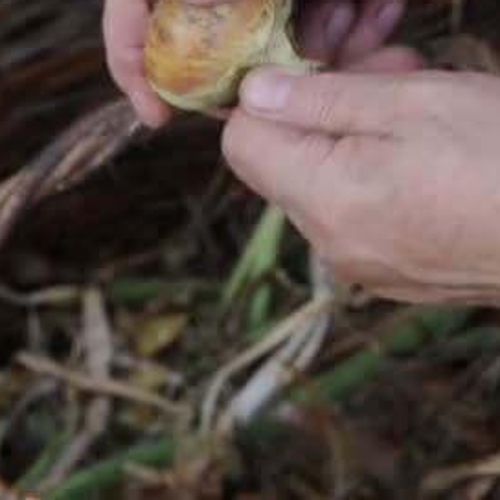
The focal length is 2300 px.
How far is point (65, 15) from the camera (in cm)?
108.2
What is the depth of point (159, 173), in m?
1.14
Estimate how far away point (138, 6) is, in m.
0.88
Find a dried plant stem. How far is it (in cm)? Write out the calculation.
Position in the image: (98, 403)
Endpoints: (61, 480), (102, 295)
Size in the image = √((102 - 61)² + (480 - 295)²) = 189 px
Actual size ≈ 9.0 cm
Depth = focal length · actual size / size in the image = 2300 · 9.0 / 189 = 109.5 cm
